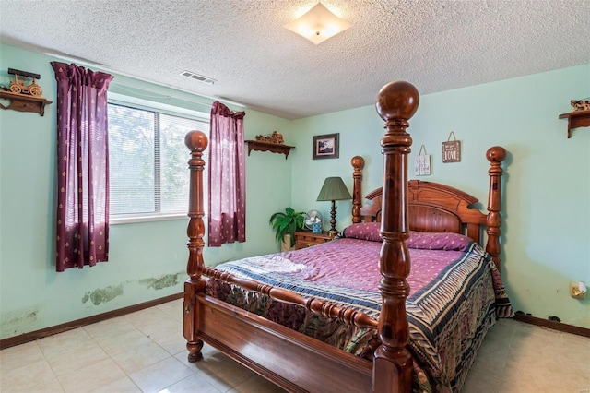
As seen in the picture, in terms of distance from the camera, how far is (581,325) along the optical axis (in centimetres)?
248

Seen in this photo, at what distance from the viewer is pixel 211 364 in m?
2.00

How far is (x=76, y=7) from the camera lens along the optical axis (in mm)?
1737

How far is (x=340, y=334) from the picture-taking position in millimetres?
1369

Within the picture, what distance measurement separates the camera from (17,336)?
225 centimetres

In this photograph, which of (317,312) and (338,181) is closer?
(317,312)

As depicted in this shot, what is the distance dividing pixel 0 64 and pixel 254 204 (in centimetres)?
268

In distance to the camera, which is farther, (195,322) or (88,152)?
(88,152)

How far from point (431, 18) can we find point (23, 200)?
319cm

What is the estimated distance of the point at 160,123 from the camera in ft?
10.6

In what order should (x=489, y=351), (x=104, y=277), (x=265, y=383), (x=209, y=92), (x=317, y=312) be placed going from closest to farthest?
1. (x=317, y=312)
2. (x=265, y=383)
3. (x=489, y=351)
4. (x=104, y=277)
5. (x=209, y=92)

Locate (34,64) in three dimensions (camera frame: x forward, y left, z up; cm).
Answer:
(229, 203, 103)

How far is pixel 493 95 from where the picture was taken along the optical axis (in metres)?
2.87

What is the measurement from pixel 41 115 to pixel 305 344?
2.63 meters

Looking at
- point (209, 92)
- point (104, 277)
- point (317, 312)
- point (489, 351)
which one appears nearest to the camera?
point (317, 312)

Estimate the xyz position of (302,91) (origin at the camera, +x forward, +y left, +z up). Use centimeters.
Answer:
(319, -9, 114)

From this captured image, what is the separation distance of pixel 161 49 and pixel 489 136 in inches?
120

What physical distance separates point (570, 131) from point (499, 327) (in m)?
1.80

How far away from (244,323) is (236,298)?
0.19 metres

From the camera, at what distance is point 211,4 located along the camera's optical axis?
1686 millimetres

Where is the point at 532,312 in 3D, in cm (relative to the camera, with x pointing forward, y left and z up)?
(270, -218, -106)

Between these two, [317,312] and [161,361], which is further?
[161,361]

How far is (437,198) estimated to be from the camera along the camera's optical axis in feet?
10.2
